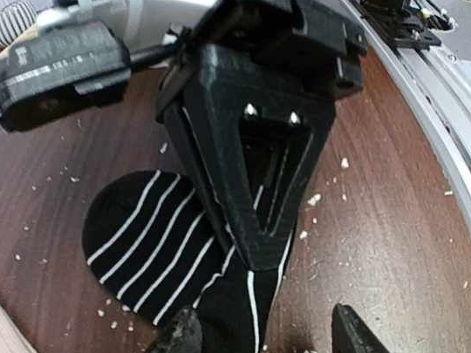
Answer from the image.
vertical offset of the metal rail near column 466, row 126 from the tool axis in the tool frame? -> 3.7 centimetres up
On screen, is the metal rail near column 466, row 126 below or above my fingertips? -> above
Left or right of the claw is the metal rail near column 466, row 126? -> right
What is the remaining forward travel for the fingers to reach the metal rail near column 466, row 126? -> approximately 12.5 centimetres
